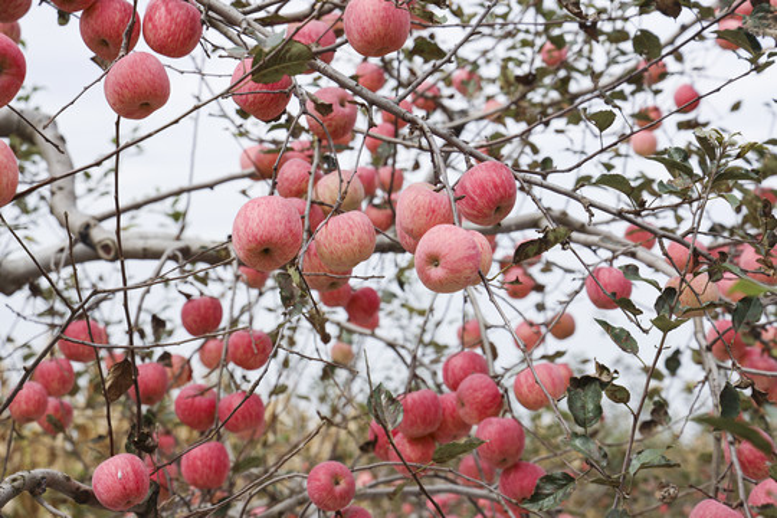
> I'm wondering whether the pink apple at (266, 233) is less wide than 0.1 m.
Yes.
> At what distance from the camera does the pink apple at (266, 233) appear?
~0.906 m.
